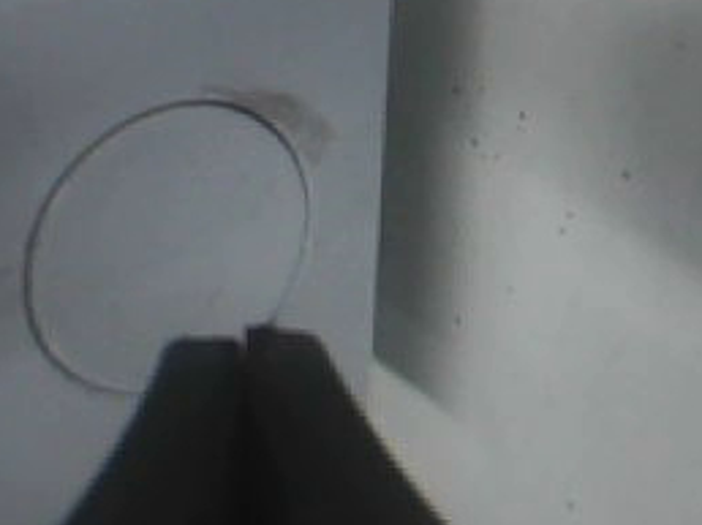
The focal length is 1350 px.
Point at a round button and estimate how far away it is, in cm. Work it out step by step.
Position in the image: (170, 235)
Edge pixels: (32, 310), (297, 166)
Span in pixels = sqrt((297 - 32)^2 + (310 - 166)^2) = 302 px
Physical span: about 3.6 cm
Distance = focal length * physical span / span in pixels = 1350 * 3.6 / 302 = 16.1 cm
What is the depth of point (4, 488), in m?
0.157
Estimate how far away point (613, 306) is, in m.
0.162
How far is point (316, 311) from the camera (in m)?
0.172
